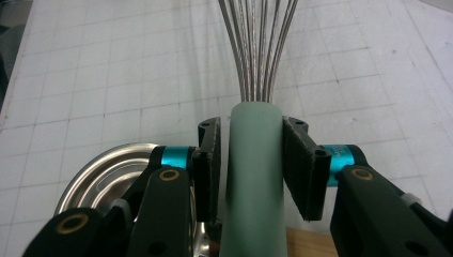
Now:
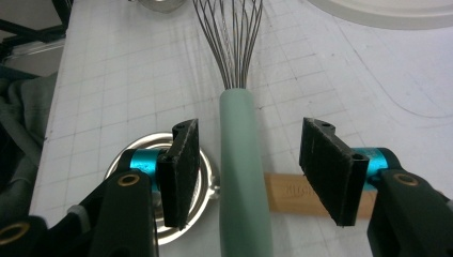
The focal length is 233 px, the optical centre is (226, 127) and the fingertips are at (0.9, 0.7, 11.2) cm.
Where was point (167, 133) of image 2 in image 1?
[151, 145]
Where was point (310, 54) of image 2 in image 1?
[361, 47]
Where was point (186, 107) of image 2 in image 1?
[182, 106]
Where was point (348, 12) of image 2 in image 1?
out of view
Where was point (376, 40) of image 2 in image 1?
out of view
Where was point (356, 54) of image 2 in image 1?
[428, 53]
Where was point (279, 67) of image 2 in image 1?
[315, 62]
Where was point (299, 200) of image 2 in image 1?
out of view
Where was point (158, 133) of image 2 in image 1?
[140, 141]
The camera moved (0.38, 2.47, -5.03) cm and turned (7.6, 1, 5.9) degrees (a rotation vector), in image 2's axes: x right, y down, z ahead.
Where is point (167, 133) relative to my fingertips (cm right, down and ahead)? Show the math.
Match in image 1: (151, 145)
Lens distortion: small
With the camera's turn undone = (151, 145) rotated by (-7.6, -1, -5.9) degrees = (149, 185)
Parallax in y = 185 − 133 = 52 px
Pixels from centre = 185 − 127 = 58 px
Depth = (focal length × move down − pixels from centre × move ahead) ÷ parallax = (233 × 2.47 − 58 × (-5.03)) ÷ 52 = (575.51 − (-291.74)) ÷ 52 = 867.25 ÷ 52 = 16.7 cm
Right of the camera = (x − centre x) × depth ÷ focal length = (167 − 226) × 16.7 ÷ 233 = -4.2 cm
Down from the camera = (y − centre y) × depth ÷ focal length = (133 − 127) × 16.7 ÷ 233 = 0.4 cm
Offset = (right, down, depth) − fingertips = (-4.2, 0.4, 16.7) − (0.9, 0.7, 11.2) = (-5.1, -0.3, 5.5) cm
If I closed now, would that point be between the fingertips? no
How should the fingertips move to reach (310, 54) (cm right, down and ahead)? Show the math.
Match in image 1: (361, 47)
Lens distortion: small
With the camera's turn undone = (361, 47) rotated by (-7.6, -1, -5.9) degrees = (344, 68)
Parallax in x = 344 − 310 = 34 px
Pixels from centre = 344 − 226 = 118 px
Depth = (focal length × move right − pixels from centre × move ahead) ÷ parallax = (233 × 0.38 − 118 × (-5.03)) ÷ 34 = (88.54 − (-593.54)) ÷ 34 = 682.08 ÷ 34 = 20.1 cm
Right of the camera = (x − centre x) × depth ÷ focal length = (310 − 226) × 20.1 ÷ 233 = 7.2 cm
Down from the camera = (y − centre y) × depth ÷ focal length = (54 − 127) × 20.1 ÷ 233 = -6.3 cm
Offset = (right, down, depth) − fingertips = (7.2, -6.3, 20.1) − (0.9, 0.7, 11.2) = (6.3, -7.0, 8.9) cm
If I closed now, would that point be between the fingertips? no
